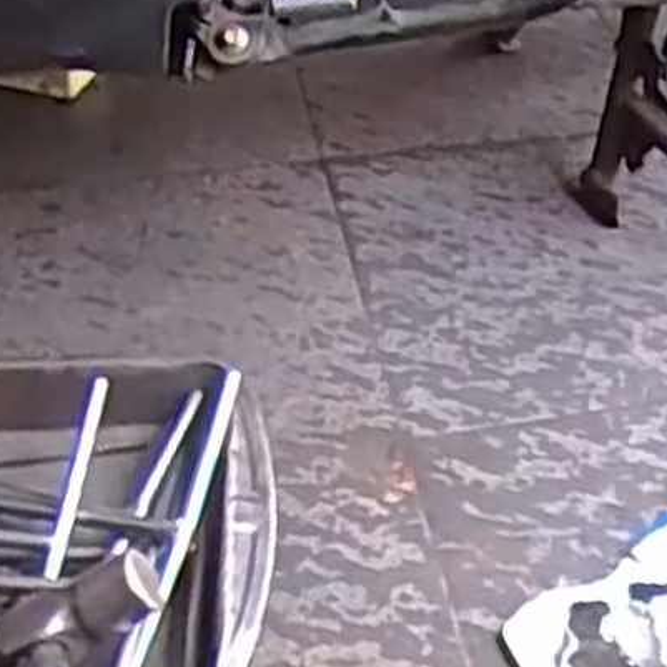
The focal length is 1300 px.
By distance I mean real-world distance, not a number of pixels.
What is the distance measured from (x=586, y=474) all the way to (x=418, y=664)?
167 millimetres

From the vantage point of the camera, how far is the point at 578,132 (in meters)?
1.054

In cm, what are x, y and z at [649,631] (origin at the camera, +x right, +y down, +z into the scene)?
(16.6, 15.6, 68.8)

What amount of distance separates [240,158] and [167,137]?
0.213ft

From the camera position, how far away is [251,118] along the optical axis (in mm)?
1079

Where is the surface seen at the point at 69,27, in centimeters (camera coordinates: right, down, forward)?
(-14.4, -16.7, 71.1)

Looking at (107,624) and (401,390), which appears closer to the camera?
(107,624)

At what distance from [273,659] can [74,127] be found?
0.510 m

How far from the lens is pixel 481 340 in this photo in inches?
34.69

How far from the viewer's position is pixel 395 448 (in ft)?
2.692

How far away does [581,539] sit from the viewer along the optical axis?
0.762m

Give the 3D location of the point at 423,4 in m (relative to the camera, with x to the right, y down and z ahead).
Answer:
(0.052, -0.192, 0.745)

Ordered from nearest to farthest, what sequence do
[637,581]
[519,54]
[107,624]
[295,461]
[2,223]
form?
[107,624] → [637,581] → [295,461] → [2,223] → [519,54]

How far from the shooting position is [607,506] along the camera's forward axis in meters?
0.779

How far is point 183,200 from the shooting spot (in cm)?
99.1

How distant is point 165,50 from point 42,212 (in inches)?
9.90

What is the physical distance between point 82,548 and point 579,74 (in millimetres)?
614

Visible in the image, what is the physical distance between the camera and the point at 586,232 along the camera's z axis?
95.7 cm

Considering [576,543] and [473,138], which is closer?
[576,543]

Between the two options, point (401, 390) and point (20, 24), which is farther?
point (401, 390)

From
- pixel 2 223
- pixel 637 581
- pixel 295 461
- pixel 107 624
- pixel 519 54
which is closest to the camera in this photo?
pixel 107 624

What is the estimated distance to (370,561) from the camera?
755 mm

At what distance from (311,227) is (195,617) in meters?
0.357
